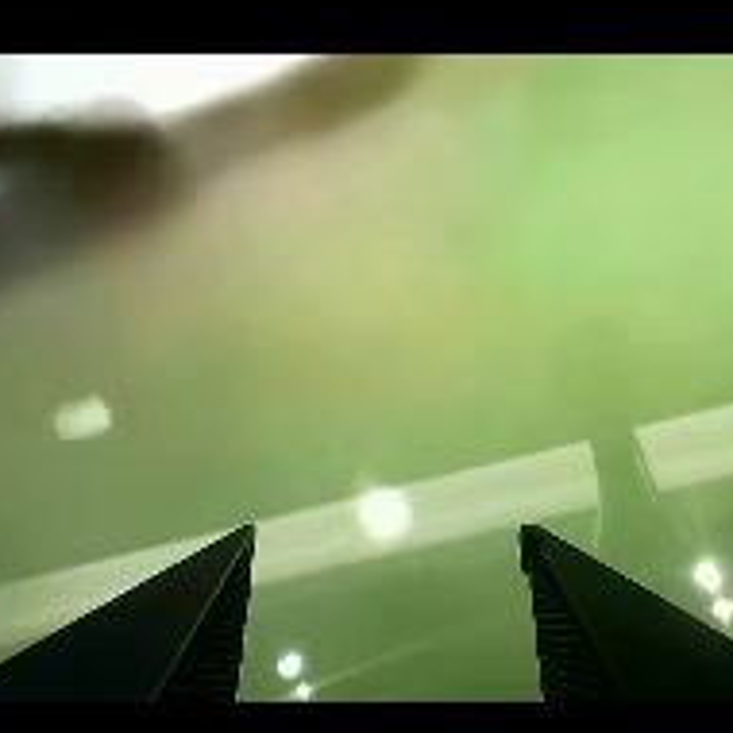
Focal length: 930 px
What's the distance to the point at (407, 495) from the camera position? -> 324 millimetres
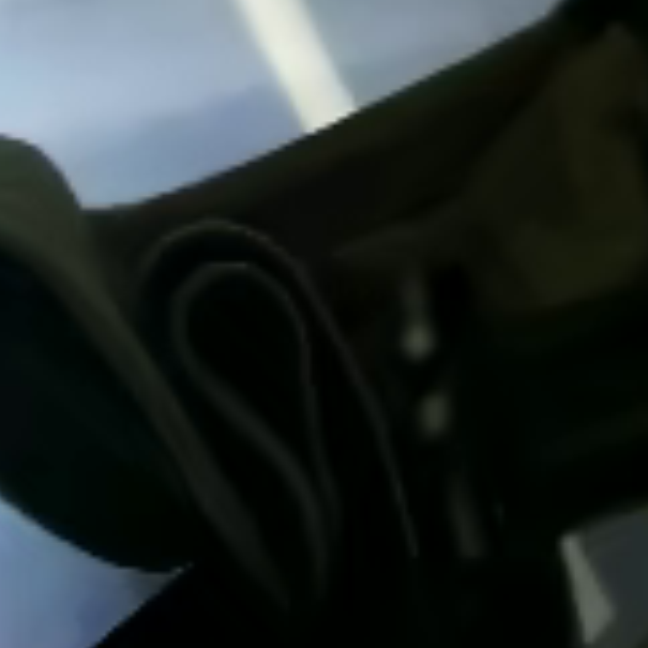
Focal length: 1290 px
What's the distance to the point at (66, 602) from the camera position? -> 409 millimetres
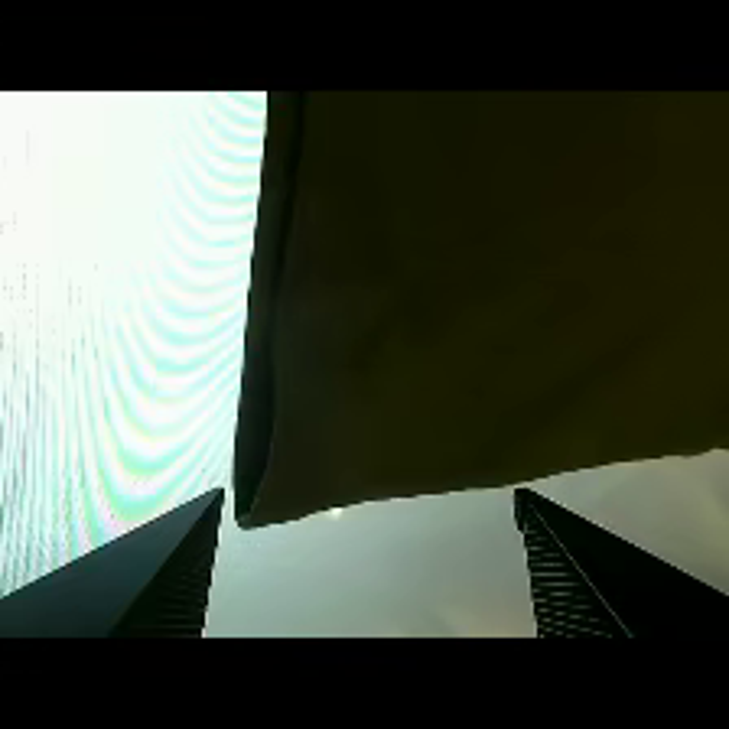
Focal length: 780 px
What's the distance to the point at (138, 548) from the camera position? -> 93 millimetres
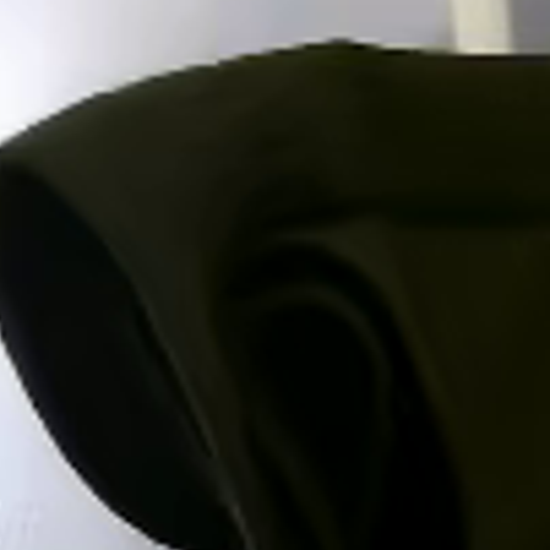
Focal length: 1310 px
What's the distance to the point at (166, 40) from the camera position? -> 180 millimetres
